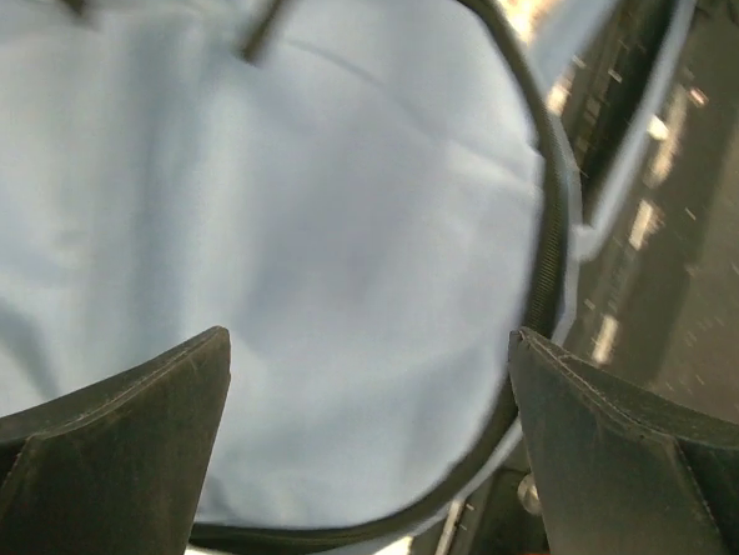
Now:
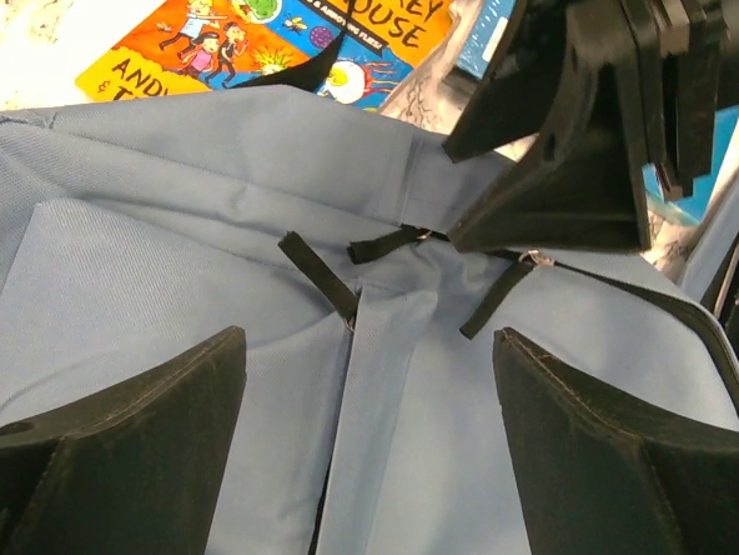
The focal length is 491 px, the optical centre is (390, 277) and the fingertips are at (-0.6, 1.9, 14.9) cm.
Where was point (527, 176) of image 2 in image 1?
out of view
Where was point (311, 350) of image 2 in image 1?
[57, 65]
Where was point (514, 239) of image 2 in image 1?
out of view
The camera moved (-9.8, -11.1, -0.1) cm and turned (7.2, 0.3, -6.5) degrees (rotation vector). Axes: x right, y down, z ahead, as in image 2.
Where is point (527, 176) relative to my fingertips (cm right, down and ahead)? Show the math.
In image 1: out of view, so can't triangulate
Estimated depth ≈ 17.2 cm
Right of the camera = (x - centre x) · depth / focal length = (527 - 390) · 17.2 / 491 = 4.8 cm
Down from the camera = (y - centre y) · depth / focal length = (176 - 277) · 17.2 / 491 = -3.5 cm
Offset = (right, down, depth) - fingertips = (4.8, -3.5, 17.2) - (-0.6, 1.9, 14.9) = (5.4, -5.4, 2.3) cm
Would the fingertips close on that exact spot? no
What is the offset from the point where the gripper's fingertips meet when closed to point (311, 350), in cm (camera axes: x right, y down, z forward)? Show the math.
In image 1: (57, 65)
Lens distortion: small
With the camera's turn undone = (57, 65) rotated by (-7.2, -0.3, 6.5) degrees = (91, 100)
Disparity in y = 100 - 350 = -250 px
Pixels from centre = 100 - 277 = -177 px
Depth = (focal length · move down - pixels from centre · move ahead) / disparity = (491 · (-11.1) - (-177) · (-0.1)) / (-250) = (-5450.1 - 17.7) / (-250) = -5467.8 / (-250) = 21.9 cm
Right of the camera = (x - centre x) · depth / focal length = (311 - 390) · 21.9 / 491 = -3.5 cm
Down from the camera = (y - centre y) · depth / focal length = (350 - 277) · 21.9 / 491 = 3.3 cm
Offset = (right, down, depth) - fingertips = (-3.5, 3.3, 21.9) - (-0.6, 1.9, 14.9) = (-2.9, 1.4, 7.0) cm
Would the fingertips close on that exact spot? no
